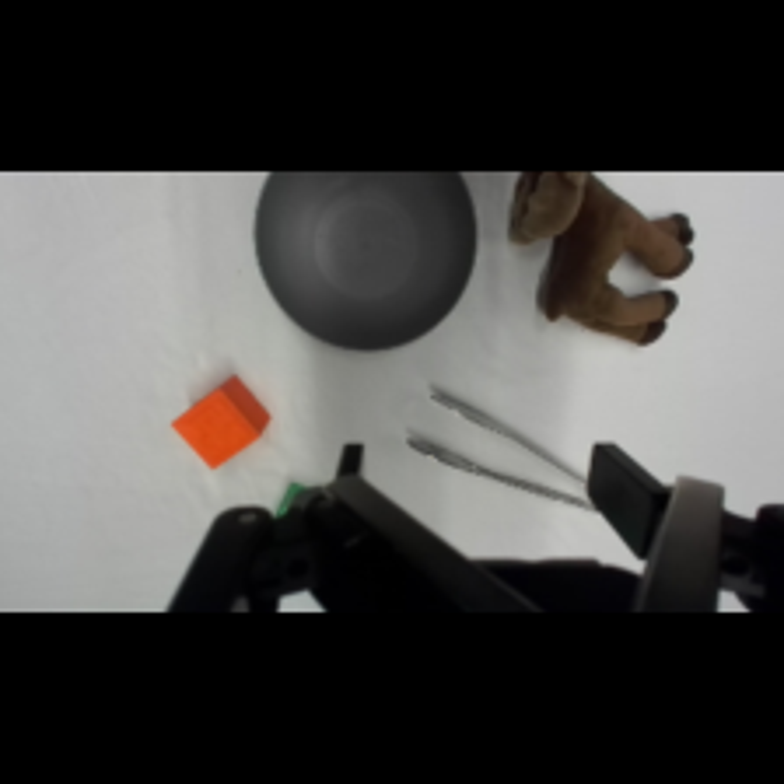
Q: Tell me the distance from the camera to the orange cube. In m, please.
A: 0.377
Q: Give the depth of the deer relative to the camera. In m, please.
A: 0.364
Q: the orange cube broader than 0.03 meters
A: yes
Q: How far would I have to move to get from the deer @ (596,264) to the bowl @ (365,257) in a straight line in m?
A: 0.203
